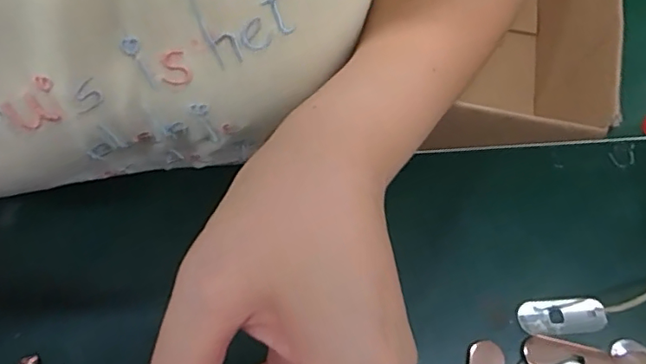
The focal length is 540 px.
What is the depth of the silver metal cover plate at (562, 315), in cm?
31.0
